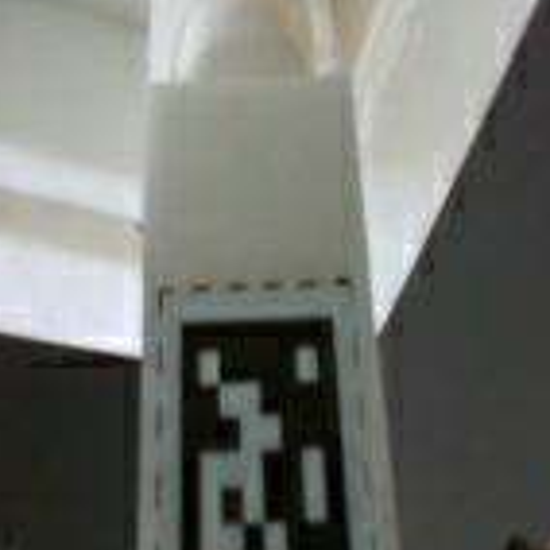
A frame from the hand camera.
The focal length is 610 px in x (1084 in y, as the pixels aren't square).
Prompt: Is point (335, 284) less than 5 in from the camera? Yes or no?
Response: Yes.

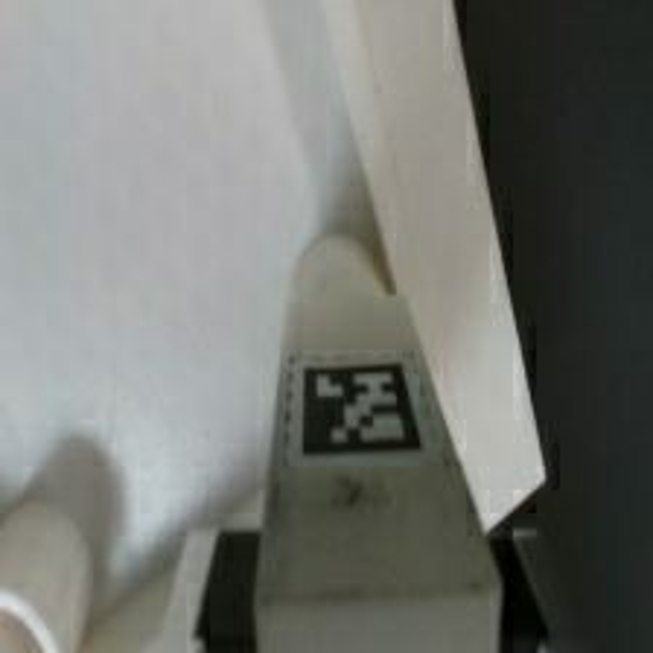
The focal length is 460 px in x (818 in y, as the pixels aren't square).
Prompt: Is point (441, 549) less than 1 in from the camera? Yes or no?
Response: No.

